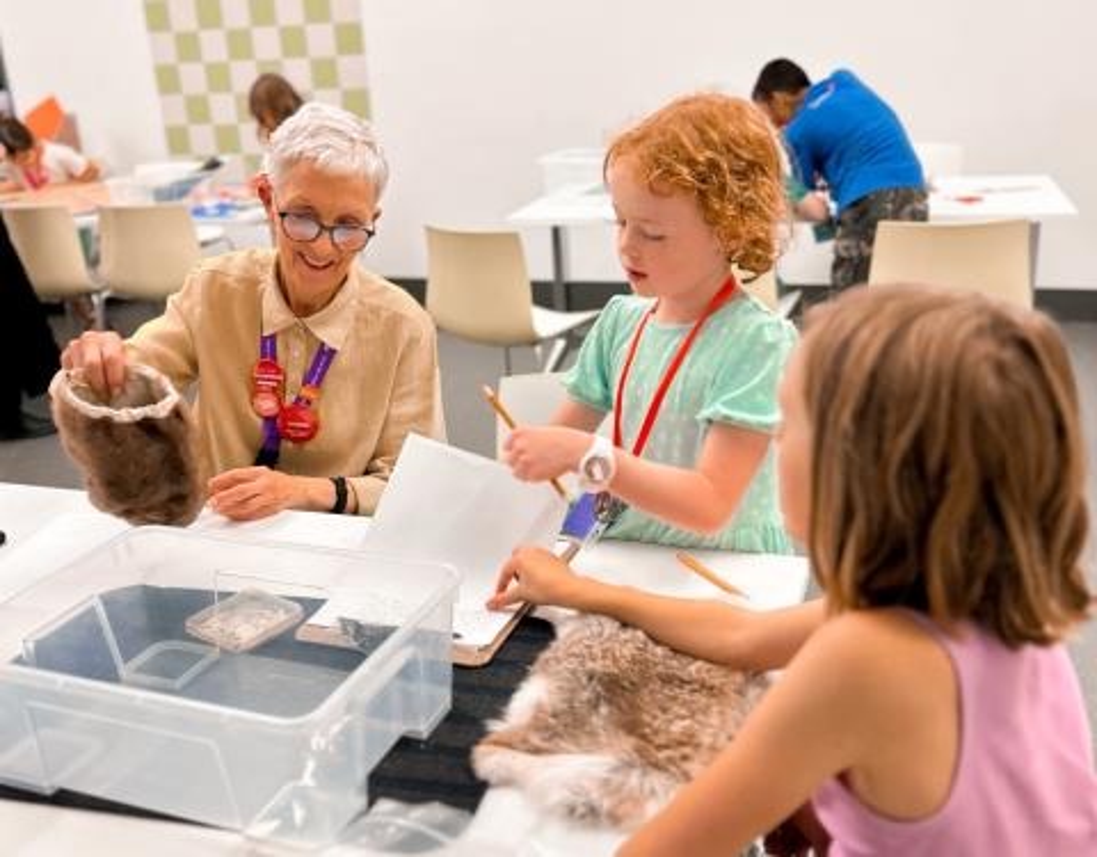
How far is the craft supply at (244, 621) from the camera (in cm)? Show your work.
Edge pixels: (185, 628), (303, 610)
Real size ≈ 12.8 cm
Size in the image = √((303 - 185)² + (628 - 610)²) = 119 px
Focal length ≈ 1090 px
Depth = focal length × real size / size in the image = 1090 × 12.8 / 119 = 117.2 cm
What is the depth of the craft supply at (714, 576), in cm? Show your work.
Edge pixels: (676, 553), (742, 598)
Real size ≈ 9.5 cm
Size in the image = √((742 - 676)² + (598 - 553)²) = 80 px
Depth = focal length × real size / size in the image = 1090 × 9.5 / 80 = 129.4 cm
